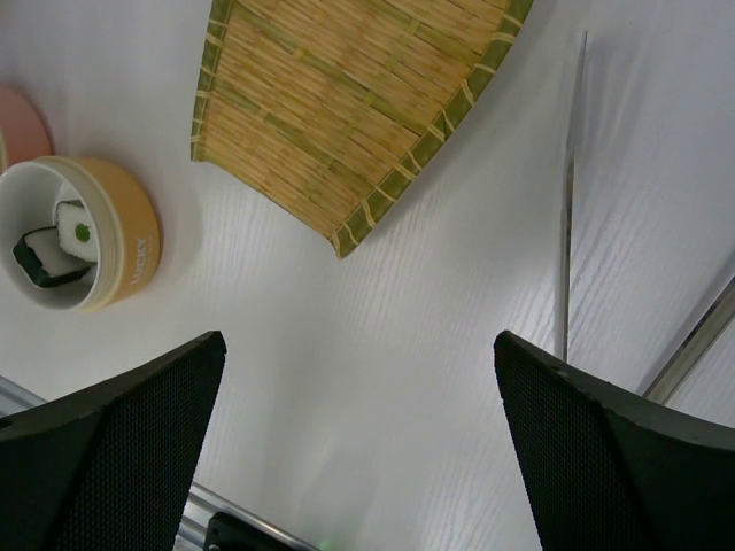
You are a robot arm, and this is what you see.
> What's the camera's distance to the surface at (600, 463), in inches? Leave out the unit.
3.3
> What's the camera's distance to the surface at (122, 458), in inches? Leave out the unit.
3.5
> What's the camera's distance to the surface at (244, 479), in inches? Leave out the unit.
15.2
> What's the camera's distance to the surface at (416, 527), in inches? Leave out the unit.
13.4
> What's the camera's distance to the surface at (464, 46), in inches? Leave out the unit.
9.3
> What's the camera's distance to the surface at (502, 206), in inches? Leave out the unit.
10.5
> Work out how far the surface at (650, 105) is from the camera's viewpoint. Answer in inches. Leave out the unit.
9.1
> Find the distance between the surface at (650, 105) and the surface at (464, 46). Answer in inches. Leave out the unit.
4.0
